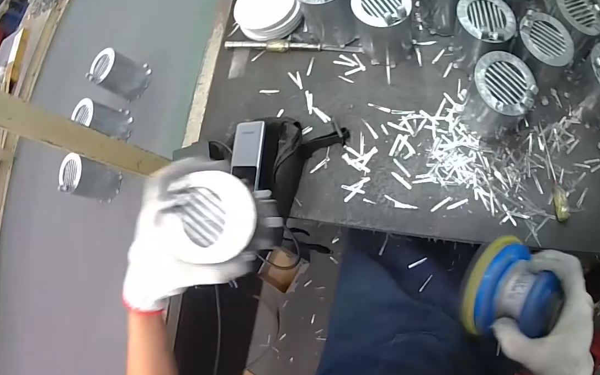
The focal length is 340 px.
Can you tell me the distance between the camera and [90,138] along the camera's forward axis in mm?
391

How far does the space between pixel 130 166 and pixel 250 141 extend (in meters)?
0.190

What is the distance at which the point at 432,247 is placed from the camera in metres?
0.598

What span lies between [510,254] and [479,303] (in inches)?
2.36

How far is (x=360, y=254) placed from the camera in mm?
636

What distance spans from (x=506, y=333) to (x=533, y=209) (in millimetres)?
244

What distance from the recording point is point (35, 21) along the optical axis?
3.301 feet

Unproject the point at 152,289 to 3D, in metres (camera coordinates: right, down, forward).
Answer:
(-0.154, 0.111, 0.327)

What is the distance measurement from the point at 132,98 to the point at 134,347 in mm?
577

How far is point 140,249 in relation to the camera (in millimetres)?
324

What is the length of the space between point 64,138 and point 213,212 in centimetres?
23.9

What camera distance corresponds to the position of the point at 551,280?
0.247 meters

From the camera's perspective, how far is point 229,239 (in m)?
0.305

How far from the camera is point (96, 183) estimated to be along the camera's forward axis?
2.011 feet

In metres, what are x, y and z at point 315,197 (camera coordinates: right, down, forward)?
(0.024, 0.015, 0.522)

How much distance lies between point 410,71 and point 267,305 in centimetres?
106.2

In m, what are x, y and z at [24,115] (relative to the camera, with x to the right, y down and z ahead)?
(-0.308, -0.082, 0.284)

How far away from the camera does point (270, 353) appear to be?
1.276 m
